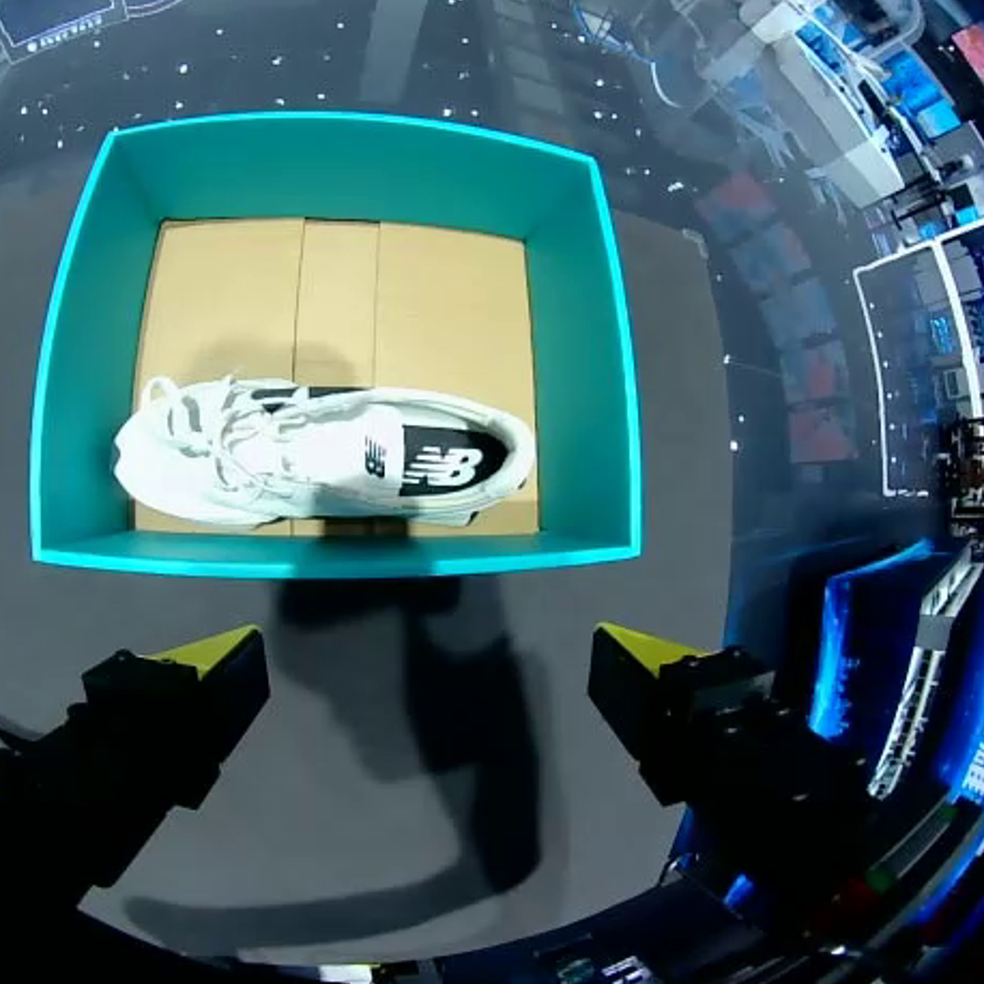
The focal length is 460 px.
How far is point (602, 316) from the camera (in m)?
0.291
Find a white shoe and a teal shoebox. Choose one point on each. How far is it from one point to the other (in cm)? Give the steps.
White shoe: at (323, 460), depth ≈ 26.7 cm
Teal shoebox: at (334, 129), depth ≈ 24.8 cm
Offset in the image plane ≈ 23.3 cm
Depth offset = 26.7 - 24.8 = 1.9 cm
Straight-line distance = √(offset in the image plane² + depth offset²) = √(23.3² + 1.9²) = 23.4 cm
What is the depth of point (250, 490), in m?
0.265
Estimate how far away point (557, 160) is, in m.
0.278
